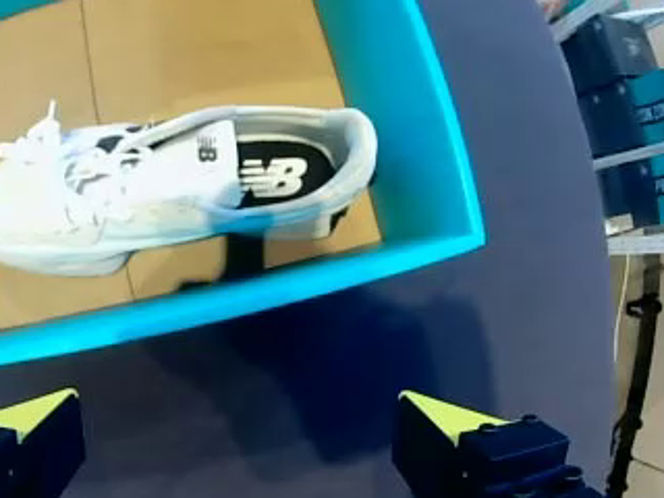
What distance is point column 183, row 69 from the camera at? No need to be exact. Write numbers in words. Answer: Three hundred twenty-nine millimetres.
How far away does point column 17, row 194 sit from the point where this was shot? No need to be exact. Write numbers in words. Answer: Two hundred thirty-three millimetres.
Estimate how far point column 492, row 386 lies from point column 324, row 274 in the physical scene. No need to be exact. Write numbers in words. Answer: Two hundred eighty-seven millimetres.
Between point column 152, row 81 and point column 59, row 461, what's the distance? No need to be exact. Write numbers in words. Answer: Three hundred eighteen millimetres.
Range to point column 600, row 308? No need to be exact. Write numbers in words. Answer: Four hundred sixty-nine millimetres.
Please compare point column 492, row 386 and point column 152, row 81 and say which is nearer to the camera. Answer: Point column 152, row 81.
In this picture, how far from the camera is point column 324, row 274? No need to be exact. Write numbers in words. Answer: Two hundred twenty-three millimetres.
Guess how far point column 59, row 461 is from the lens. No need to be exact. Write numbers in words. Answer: Eighty-two millimetres.
